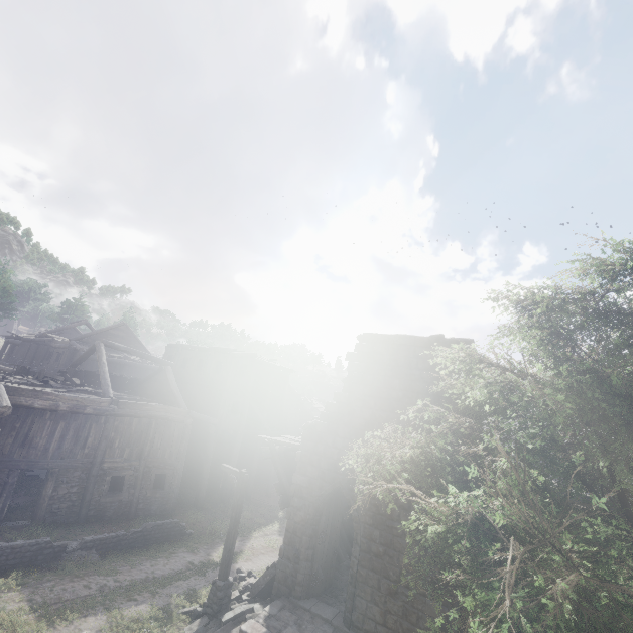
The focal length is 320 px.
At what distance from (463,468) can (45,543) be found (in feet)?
49.7

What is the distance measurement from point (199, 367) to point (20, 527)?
44.8ft

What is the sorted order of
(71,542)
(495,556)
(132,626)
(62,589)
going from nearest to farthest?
(495,556) → (132,626) → (62,589) → (71,542)

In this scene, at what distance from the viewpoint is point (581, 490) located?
6.26 metres

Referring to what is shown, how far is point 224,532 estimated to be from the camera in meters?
17.9

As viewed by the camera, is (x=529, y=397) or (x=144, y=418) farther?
(x=144, y=418)

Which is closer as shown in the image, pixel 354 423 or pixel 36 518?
pixel 354 423

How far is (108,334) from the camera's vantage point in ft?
111

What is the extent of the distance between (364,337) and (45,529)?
16384 millimetres

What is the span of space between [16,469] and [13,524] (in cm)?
235

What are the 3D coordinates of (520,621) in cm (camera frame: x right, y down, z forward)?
(164, 247, 259)

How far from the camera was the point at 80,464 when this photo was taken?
15.8m

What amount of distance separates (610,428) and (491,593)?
3621mm

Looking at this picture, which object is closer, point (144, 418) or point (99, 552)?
point (99, 552)

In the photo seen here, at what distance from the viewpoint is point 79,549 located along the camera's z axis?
41.8 feet

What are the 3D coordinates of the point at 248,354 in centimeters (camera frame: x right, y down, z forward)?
(-535, 309, 2535)

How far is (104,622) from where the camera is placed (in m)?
9.50

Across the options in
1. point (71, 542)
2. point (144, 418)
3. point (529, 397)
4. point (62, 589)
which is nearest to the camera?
point (529, 397)

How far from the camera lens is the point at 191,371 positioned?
2632 centimetres

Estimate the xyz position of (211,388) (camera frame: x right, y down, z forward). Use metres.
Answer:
(-7.91, 5.53, 24.23)

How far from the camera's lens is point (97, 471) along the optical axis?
16268 millimetres

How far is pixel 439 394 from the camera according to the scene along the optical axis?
35.8ft

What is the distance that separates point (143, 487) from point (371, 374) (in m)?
15.1
